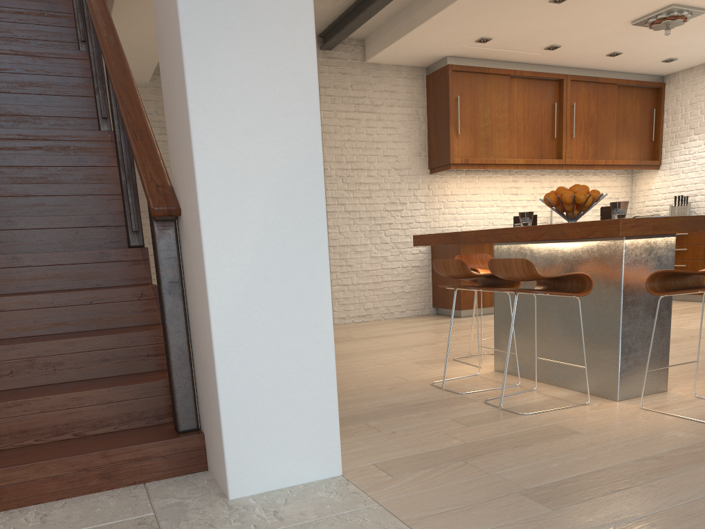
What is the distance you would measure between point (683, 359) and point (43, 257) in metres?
3.95

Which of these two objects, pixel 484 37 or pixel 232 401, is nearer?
pixel 232 401

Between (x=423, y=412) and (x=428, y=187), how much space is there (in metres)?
4.67

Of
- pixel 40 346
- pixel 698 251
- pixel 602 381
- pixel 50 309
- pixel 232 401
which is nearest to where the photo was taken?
pixel 232 401

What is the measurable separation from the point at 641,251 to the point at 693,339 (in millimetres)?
2188

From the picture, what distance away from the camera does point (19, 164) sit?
12.0 feet

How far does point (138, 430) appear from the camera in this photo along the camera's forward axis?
8.05 feet

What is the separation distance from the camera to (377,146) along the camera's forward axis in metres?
7.12

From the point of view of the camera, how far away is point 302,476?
216 cm

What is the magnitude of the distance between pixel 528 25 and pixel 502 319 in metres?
3.51

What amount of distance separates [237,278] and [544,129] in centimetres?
640

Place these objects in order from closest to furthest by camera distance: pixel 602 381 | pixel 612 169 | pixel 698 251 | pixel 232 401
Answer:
pixel 232 401
pixel 602 381
pixel 698 251
pixel 612 169

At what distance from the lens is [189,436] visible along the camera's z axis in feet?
7.65

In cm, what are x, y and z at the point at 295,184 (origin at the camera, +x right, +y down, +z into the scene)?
(-20, -27, 216)

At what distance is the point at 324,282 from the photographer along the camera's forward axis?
2.20 meters

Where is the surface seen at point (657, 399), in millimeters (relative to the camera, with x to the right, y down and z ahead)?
(1597, 696, 3081)

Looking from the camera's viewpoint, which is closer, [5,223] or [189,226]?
[189,226]

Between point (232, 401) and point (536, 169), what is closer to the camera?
point (232, 401)

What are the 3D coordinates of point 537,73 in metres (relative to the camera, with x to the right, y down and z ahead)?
(2.14, -2.15, 7.48)

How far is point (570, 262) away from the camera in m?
3.37

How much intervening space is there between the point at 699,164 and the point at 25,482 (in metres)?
8.27

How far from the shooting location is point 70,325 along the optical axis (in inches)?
112

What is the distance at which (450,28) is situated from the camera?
6.16 metres
